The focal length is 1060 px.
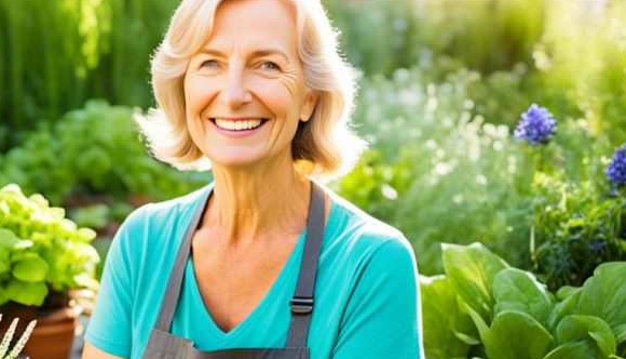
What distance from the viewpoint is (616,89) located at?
462cm

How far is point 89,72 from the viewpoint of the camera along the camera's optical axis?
667cm

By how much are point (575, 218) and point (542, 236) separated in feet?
0.88

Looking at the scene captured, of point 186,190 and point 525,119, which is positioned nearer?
point 525,119

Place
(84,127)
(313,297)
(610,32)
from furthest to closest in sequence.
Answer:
(84,127) > (610,32) > (313,297)

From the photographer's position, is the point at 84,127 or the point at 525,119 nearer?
the point at 525,119

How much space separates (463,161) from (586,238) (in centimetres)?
104

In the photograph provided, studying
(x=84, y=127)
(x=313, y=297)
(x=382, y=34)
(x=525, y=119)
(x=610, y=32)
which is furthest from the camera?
(x=382, y=34)

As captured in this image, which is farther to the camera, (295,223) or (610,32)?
(610,32)

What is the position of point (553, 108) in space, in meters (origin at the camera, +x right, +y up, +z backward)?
(1.22, 0.36, -5.52)

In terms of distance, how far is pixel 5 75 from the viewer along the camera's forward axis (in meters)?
6.44

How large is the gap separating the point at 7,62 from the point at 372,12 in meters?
2.70

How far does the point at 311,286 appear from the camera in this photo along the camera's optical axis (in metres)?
2.52

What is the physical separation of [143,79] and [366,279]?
4598 mm

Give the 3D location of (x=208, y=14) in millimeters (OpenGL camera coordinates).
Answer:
(-244, 385, -2480)

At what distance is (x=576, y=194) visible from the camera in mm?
3536

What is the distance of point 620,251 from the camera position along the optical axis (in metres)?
3.39

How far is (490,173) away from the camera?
14.1ft

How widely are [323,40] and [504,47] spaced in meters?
5.13

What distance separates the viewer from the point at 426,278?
320 centimetres

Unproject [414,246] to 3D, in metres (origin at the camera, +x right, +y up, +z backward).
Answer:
(0.38, -0.25, -4.02)

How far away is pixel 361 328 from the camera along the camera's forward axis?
2444 mm

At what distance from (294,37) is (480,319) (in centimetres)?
92
